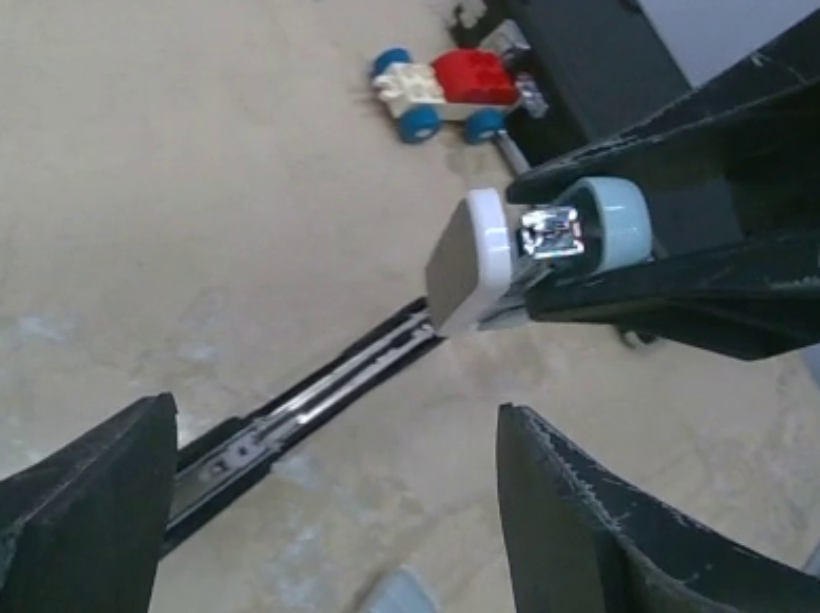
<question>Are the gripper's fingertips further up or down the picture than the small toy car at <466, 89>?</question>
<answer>down</answer>
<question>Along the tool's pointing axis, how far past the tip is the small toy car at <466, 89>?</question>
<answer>15.1 inches</answer>
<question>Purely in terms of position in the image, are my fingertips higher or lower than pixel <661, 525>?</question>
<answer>higher</answer>
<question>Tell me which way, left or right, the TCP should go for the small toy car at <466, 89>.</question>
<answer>right</answer>
